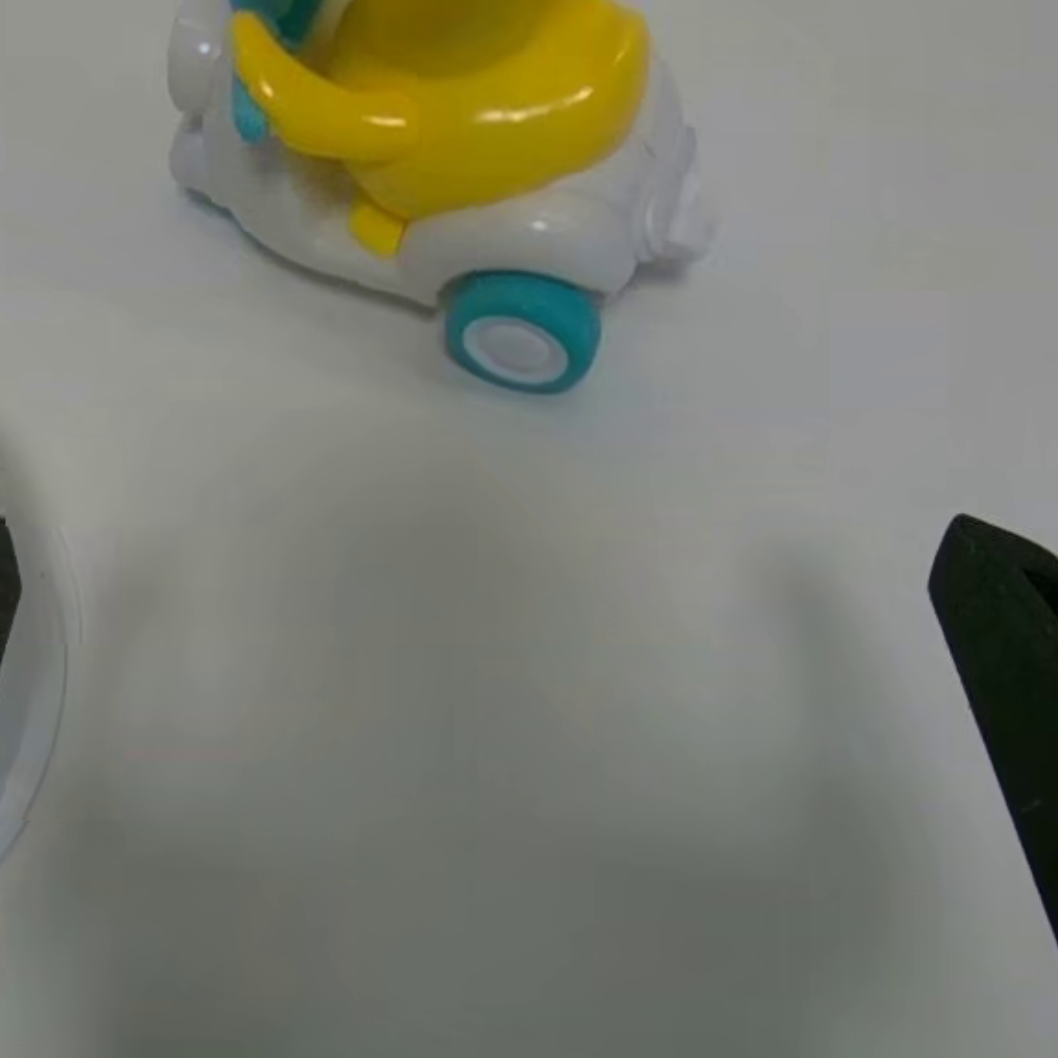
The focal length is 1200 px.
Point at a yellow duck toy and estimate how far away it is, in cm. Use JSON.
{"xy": [470, 87], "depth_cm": 16.7}
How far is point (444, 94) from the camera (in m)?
0.17
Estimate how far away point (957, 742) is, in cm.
18.1
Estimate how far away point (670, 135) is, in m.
0.19
